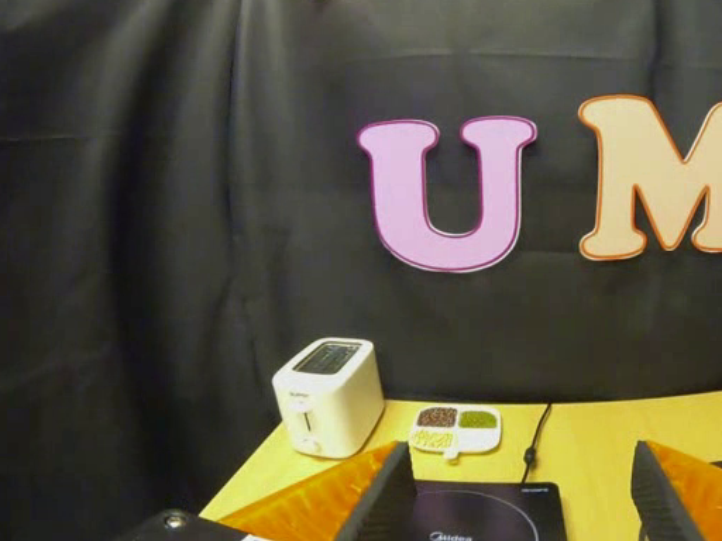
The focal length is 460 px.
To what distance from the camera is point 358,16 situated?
0.727 metres

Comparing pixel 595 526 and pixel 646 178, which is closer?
pixel 595 526

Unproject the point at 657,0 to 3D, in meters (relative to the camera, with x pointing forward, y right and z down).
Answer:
(0.521, 0.461, -0.548)

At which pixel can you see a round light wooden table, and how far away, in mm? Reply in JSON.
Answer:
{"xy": [609, 465], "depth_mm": 550}

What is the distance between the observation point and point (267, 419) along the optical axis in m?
0.920

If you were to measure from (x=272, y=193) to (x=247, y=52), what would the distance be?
1.126ft

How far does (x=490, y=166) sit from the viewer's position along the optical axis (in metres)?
0.693

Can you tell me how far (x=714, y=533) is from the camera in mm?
64

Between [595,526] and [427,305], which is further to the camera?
[427,305]

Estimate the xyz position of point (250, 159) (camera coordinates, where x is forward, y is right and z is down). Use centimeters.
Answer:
(85.0, -23.0, -23.5)

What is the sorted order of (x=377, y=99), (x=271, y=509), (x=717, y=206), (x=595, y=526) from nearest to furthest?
1. (x=271, y=509)
2. (x=595, y=526)
3. (x=717, y=206)
4. (x=377, y=99)

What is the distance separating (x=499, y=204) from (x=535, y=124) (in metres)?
0.163

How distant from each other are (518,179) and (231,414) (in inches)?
30.27

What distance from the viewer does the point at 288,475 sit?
25.55 inches

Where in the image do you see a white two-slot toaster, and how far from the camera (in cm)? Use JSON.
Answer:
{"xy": [327, 393], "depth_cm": 65.2}

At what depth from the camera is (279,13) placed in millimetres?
786

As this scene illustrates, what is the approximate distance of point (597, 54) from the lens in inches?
23.07

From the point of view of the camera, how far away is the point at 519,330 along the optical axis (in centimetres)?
74.7

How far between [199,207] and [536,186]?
626mm
